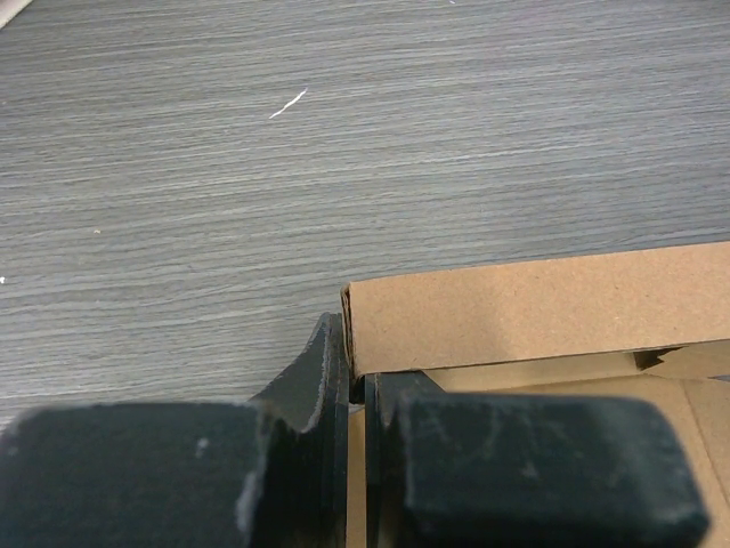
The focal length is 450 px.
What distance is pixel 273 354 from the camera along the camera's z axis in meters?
0.186

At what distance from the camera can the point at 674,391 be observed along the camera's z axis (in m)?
0.172

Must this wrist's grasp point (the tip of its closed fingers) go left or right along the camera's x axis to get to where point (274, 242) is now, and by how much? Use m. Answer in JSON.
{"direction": "left", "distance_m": 0.038}

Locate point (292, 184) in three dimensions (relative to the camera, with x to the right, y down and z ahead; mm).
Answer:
(-35, -44, 214)

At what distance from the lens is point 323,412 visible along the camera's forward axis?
73mm

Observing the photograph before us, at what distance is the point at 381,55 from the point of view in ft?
0.787

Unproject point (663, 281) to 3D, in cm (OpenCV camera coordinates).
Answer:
(6.8, 0.1, 10.2)

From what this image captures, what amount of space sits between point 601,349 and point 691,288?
0.089ft

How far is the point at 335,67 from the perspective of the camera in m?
0.238

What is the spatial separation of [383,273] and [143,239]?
11.3 centimetres

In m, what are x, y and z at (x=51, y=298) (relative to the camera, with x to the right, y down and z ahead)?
(-0.141, 0.010, 0.198)

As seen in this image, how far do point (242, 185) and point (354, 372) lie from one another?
0.144m

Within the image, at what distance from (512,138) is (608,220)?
2.33 inches

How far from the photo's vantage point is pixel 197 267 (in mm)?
200

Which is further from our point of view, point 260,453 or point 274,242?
point 274,242

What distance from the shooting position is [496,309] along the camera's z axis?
0.328ft

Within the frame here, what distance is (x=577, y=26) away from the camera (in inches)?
9.51

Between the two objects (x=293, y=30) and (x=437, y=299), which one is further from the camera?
(x=293, y=30)

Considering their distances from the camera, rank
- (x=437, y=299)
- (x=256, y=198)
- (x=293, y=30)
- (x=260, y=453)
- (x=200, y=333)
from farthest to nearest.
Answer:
(x=293, y=30), (x=256, y=198), (x=200, y=333), (x=437, y=299), (x=260, y=453)

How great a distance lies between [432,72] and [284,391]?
203mm

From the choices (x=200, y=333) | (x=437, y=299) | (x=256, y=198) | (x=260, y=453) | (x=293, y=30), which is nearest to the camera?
(x=260, y=453)

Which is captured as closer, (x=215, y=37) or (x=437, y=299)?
(x=437, y=299)

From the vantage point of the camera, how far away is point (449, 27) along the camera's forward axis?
245 millimetres

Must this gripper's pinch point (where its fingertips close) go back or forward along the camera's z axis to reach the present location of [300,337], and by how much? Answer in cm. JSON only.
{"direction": "forward", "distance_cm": 3.8}

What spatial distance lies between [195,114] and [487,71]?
0.505 ft

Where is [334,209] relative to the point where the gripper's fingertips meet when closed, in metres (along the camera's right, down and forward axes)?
(-0.011, -0.049, 0.059)

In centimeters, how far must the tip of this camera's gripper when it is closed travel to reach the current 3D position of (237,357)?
6.4
